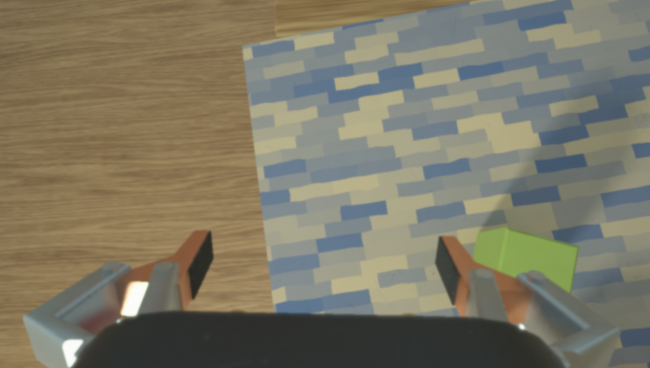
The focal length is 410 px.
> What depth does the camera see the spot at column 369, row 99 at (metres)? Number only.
0.305
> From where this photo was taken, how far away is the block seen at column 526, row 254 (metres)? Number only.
0.217
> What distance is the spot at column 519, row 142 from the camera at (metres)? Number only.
0.288
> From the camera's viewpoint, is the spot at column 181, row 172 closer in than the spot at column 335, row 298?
nope
